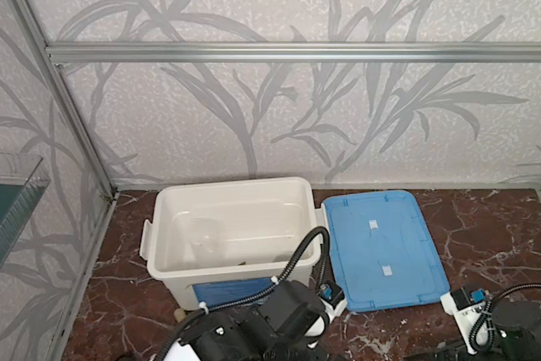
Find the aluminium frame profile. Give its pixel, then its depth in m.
(62, 52), 0.957 m
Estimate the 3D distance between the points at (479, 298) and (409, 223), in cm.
51.7
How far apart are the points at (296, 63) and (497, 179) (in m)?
0.65
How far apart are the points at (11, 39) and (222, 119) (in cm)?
43.9
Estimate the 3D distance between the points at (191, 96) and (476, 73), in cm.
64.8
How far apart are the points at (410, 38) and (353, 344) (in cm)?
64.7
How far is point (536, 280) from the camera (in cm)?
105.6
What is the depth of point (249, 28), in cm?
95.1
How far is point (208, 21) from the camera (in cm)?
93.9
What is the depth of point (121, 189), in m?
1.25
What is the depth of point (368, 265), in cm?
107.8
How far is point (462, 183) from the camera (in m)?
1.28
